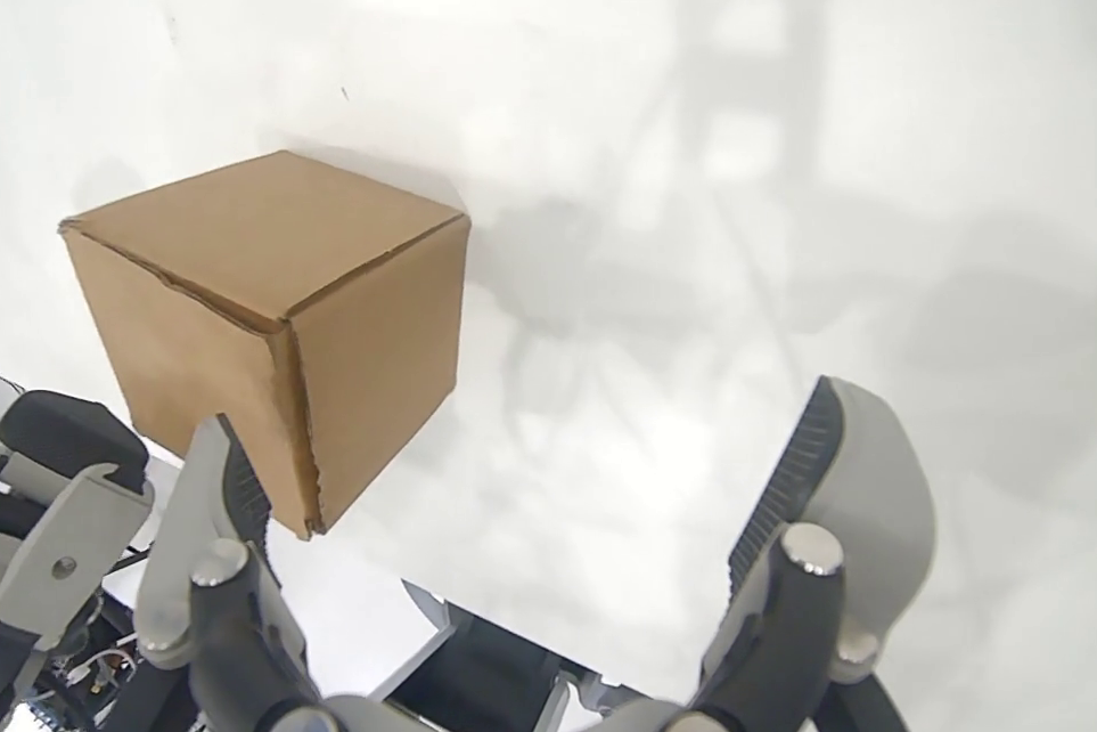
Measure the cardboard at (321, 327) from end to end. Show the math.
True span ≈ 11.3 cm
Edge pixels: (127, 401), (462, 274)
Span in pixels = √((462 − 127)² + (401 − 274)²) = 358 px
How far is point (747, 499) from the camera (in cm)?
18.0
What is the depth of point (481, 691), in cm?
73.3
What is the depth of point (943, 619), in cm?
17.1
